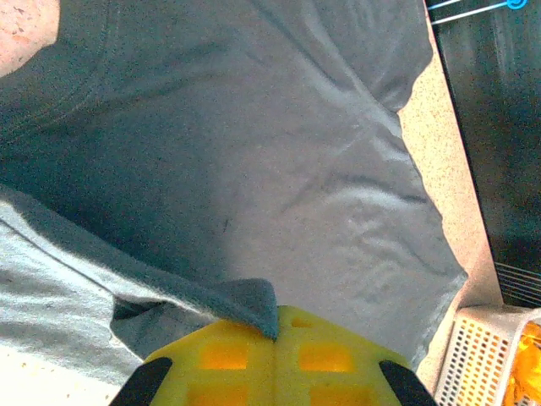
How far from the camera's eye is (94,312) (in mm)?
222

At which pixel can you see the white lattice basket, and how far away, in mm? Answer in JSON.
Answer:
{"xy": [482, 355], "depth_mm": 531}

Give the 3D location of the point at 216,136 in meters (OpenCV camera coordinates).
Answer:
(-0.043, -0.053, 0.262)

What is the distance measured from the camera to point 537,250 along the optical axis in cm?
56.0

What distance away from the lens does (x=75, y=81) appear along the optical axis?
0.660 feet

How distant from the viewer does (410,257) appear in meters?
0.464

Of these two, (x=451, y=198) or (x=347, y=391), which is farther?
(x=451, y=198)

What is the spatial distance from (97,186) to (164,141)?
0.055 metres

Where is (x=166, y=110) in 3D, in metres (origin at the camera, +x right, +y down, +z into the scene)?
(-0.075, -0.066, 0.236)

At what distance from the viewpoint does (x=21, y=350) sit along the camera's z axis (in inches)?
8.20

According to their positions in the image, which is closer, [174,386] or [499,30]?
[174,386]

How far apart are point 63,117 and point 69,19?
0.058m

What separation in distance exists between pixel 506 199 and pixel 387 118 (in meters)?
0.298

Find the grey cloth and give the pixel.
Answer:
(258, 303)

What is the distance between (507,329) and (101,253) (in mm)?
588

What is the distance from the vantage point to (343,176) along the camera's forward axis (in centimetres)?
35.5

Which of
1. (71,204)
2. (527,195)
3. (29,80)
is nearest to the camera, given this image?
(29,80)

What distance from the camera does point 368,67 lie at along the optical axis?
0.346m

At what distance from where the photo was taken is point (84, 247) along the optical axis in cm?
19.1
